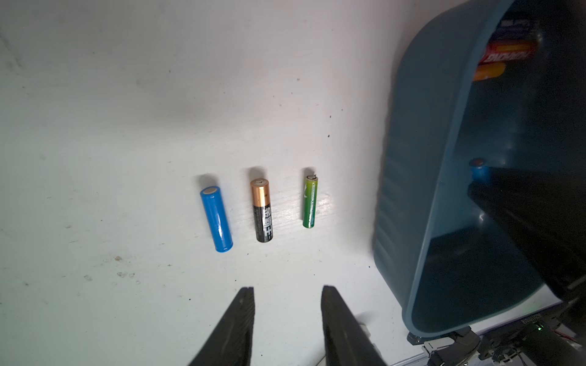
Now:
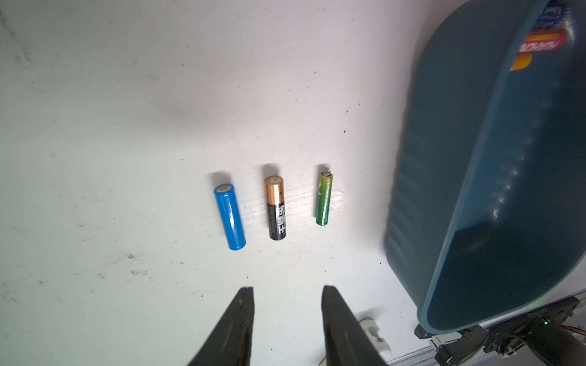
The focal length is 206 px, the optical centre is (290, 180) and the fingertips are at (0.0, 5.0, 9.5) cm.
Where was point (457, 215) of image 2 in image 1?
[433, 215]
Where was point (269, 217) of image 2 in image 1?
[256, 219]
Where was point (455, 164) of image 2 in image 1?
[430, 166]
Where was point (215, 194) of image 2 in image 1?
[201, 196]
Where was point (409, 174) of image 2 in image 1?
[391, 176]
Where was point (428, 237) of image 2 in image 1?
[410, 237]
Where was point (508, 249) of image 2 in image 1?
[495, 252]
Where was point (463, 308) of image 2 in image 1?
[449, 310]
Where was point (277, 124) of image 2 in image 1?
[262, 128]
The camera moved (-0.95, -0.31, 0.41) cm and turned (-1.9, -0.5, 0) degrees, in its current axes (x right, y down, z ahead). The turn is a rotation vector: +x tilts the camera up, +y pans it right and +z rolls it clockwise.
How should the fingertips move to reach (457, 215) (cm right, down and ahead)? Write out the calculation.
Same point in image 1: (433, 215)
Lens distortion: small
Without the rotation = (433, 215) rotated by (1.9, 0.5, 0) degrees = (435, 208)
Parallax in x = 435 − 457 = -22 px
Pixels from centre = 435 − 290 = 145 px
Depth = (focal length × move right − pixels from centre × move ahead) / parallax = (206 × (-0.95) − 145 × 0.41) / (-22) = (-195.7 − 59.45) / (-22) = -255.15 / (-22) = 11.6 cm
Right of the camera ≈ 9.4 cm
Down from the camera ≈ 1.8 cm
From the fingertips = (right, down, depth) − fingertips = (9.4, 1.8, 11.6) − (0.0, 5.0, 9.5) = (9.4, -3.2, 2.1) cm
Between the fingers? no
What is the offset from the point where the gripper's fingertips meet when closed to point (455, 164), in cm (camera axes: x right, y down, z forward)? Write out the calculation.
Same point in image 1: (430, 166)
Lens distortion: small
Without the rotation = (430, 166) rotated by (1.9, 0.5, 0) degrees = (433, 159)
Parallax in x = 433 − 455 = -22 px
Pixels from centre = 433 − 290 = 143 px
Depth = (focal length × move right − pixels from centre × move ahead) / parallax = (206 × (-0.95) − 143 × 0.41) / (-22) = (-195.7 − 58.63) / (-22) = -254.33 / (-22) = 11.6 cm
Right of the camera = (x − centre x) × depth / focal length = (455 − 290) × 11.6 / 206 = 9.3 cm
Down from the camera = (y − centre y) × depth / focal length = (164 − 180) × 11.6 / 206 = -0.9 cm
From the fingertips = (right, down, depth) − fingertips = (9.3, -0.9, 11.6) − (0.0, 5.0, 9.5) = (9.3, -5.9, 2.1) cm
Between the fingers? no
